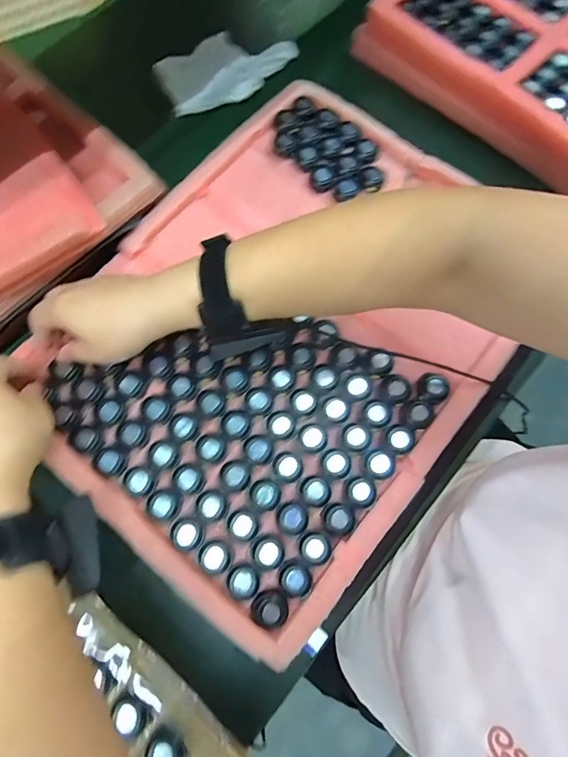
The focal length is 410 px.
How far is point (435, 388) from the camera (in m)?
0.387
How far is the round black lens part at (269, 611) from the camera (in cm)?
33.7
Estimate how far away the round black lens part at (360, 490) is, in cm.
36.2
